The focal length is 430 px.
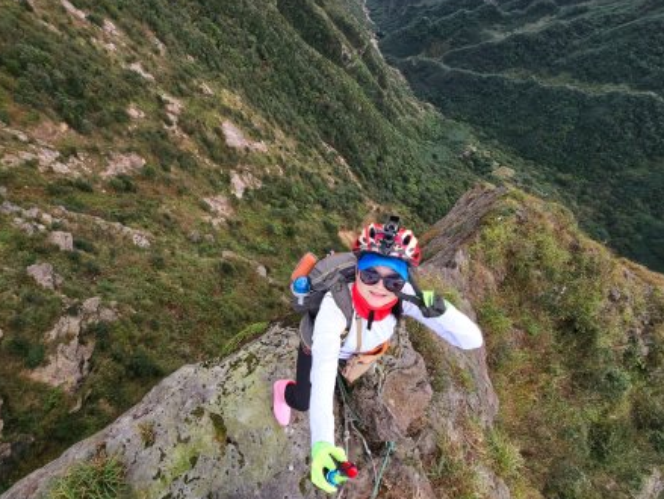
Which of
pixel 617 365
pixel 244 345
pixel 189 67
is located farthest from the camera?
pixel 189 67

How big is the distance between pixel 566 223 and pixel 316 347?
46.5ft

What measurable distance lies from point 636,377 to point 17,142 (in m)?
31.8

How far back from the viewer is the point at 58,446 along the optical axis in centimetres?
1293

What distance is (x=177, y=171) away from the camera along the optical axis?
1433 inches

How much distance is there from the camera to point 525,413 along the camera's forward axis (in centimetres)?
1279

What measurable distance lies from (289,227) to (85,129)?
20120 millimetres

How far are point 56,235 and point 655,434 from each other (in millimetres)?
25591

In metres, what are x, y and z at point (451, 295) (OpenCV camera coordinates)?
(2.98, 1.13, 11.21)

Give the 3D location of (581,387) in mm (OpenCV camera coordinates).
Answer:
(7552, 4172, 13984)

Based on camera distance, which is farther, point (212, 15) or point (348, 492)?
point (212, 15)

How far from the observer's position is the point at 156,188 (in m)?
32.7

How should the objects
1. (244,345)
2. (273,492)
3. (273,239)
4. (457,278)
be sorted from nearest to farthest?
(273,492)
(244,345)
(457,278)
(273,239)

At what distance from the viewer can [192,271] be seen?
25861 mm

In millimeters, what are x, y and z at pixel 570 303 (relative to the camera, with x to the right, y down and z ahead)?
(7501, 1654, 14321)

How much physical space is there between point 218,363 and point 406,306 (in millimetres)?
3802

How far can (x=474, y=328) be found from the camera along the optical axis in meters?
5.68

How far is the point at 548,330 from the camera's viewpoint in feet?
45.8

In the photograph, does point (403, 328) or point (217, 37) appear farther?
point (217, 37)

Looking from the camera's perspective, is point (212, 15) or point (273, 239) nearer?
point (273, 239)

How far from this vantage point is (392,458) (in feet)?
21.7

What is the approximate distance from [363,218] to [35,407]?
50.8m

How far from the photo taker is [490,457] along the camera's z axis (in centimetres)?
855
